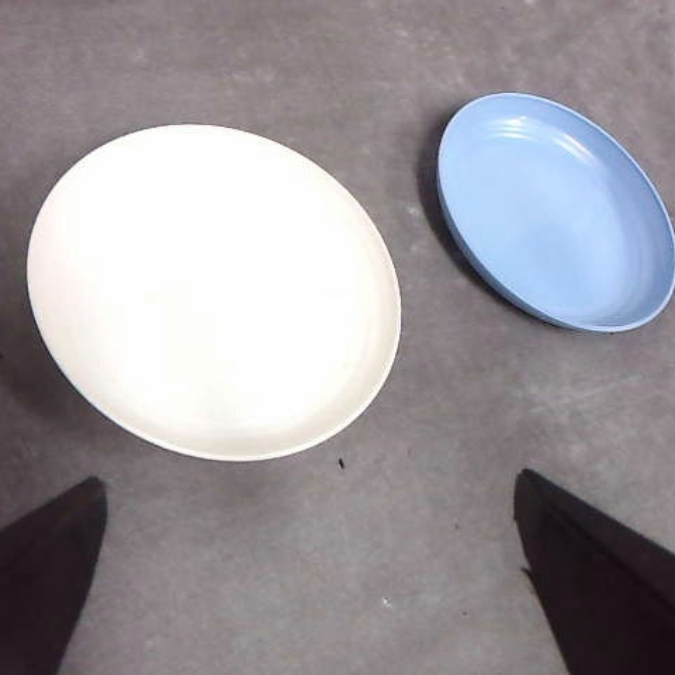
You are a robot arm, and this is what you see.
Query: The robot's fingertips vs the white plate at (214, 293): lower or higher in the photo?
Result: lower
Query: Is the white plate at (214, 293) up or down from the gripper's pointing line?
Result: down
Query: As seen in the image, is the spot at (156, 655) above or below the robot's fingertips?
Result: below
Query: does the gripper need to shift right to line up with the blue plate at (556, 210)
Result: yes
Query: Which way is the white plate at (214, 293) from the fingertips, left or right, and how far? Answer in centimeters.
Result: left by 5.8
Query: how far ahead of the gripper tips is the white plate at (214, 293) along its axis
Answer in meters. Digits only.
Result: 0.247
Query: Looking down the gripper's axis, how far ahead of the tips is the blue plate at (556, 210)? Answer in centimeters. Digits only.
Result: 38.7
